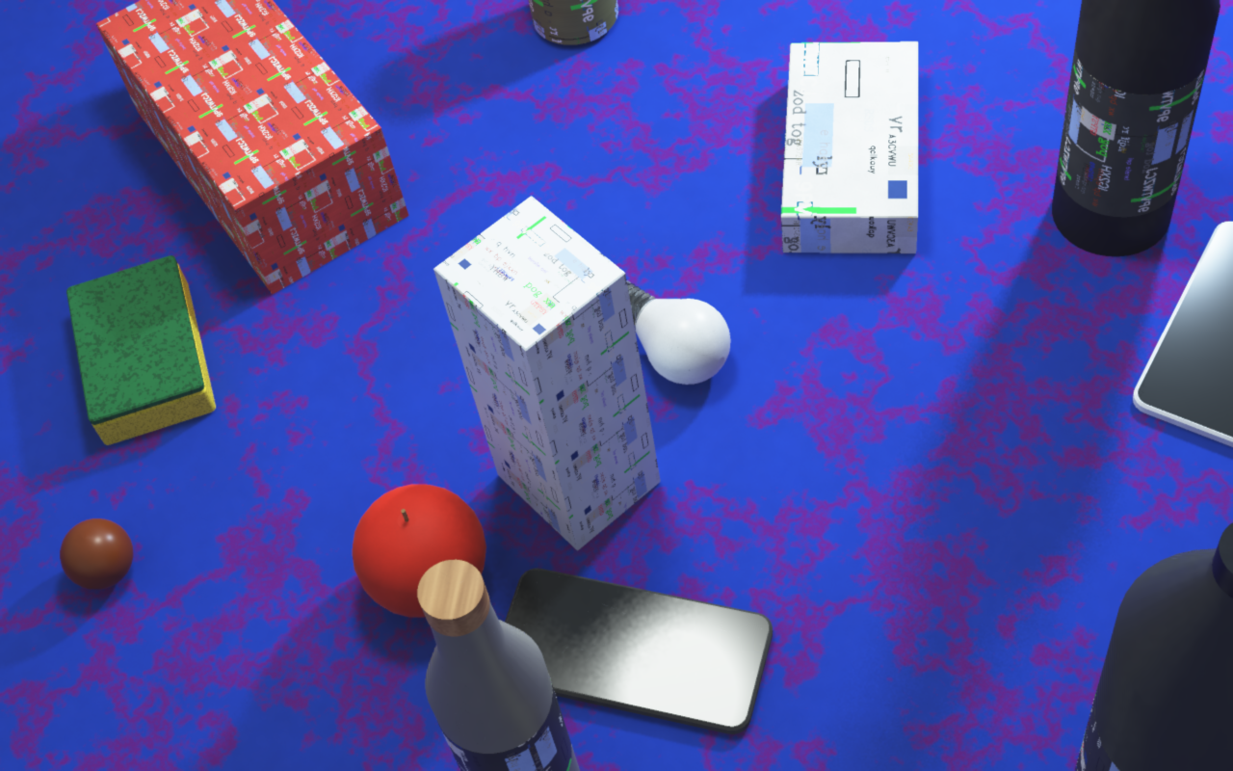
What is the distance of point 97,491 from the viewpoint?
1127 mm

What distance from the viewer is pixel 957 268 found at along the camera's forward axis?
115.3 centimetres

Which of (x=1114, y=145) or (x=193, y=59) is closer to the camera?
(x=1114, y=145)

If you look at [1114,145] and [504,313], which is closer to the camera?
[504,313]

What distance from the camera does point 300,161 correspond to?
1144 mm

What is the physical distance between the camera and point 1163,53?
0.994 meters

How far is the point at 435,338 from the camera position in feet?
3.826

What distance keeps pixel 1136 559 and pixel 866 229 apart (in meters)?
0.272

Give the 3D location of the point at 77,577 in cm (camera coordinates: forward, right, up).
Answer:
(106.0, -32.0, -11.4)

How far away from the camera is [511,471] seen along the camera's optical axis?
1.071 metres

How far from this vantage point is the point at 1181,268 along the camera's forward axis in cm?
113.4

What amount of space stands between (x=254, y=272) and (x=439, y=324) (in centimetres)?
14.2

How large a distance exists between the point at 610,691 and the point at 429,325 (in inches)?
11.68

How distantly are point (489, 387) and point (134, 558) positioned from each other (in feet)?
0.890

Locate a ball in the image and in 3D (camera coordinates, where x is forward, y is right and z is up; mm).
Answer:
(96, 553), at (1055, -308, -100)

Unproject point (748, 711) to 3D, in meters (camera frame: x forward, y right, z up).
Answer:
(0.988, 0.073, -0.181)

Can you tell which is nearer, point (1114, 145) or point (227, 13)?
point (1114, 145)

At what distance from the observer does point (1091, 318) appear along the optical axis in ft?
3.674
